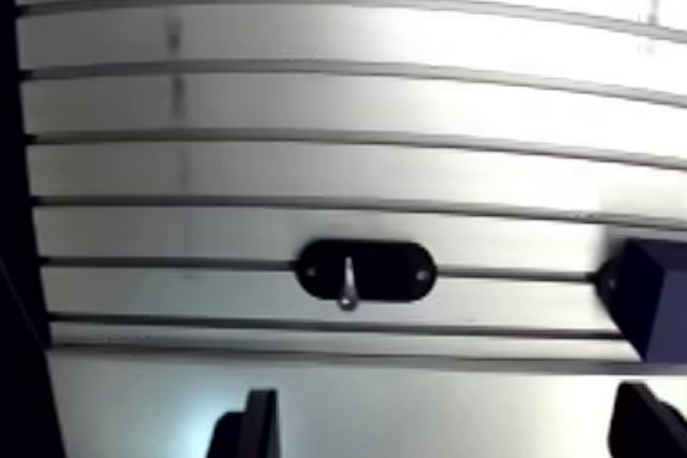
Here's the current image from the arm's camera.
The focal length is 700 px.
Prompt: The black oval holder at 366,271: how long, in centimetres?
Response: About 10.6 cm, I think.

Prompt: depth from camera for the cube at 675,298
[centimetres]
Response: Somewhere near 45.3 cm.

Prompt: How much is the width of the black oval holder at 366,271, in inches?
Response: Approximately 1.7 in.

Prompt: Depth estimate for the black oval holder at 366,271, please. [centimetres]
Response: Its depth is about 50.8 cm.

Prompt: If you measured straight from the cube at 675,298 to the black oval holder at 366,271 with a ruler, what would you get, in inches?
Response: Somewhere around 9.0 in.

